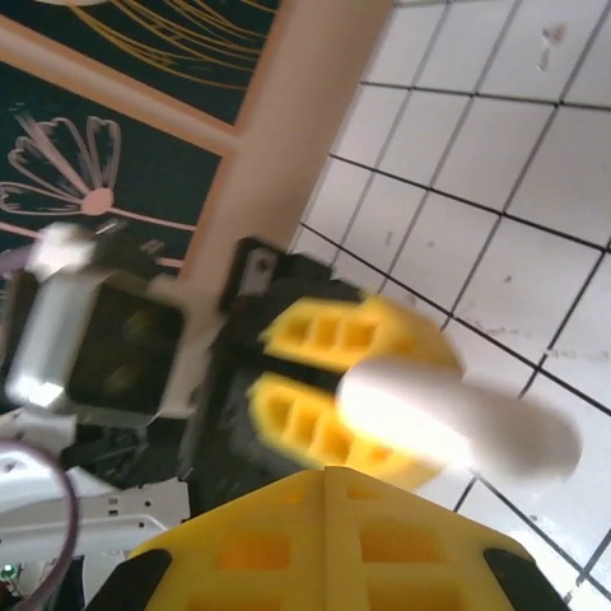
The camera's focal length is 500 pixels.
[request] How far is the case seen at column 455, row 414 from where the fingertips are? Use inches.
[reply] 1.5 inches.
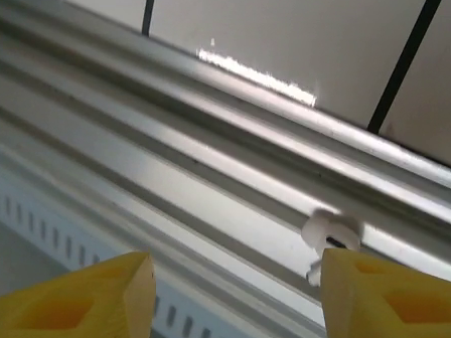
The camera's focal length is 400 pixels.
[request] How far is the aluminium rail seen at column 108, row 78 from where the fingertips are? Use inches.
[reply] 5.0 inches.
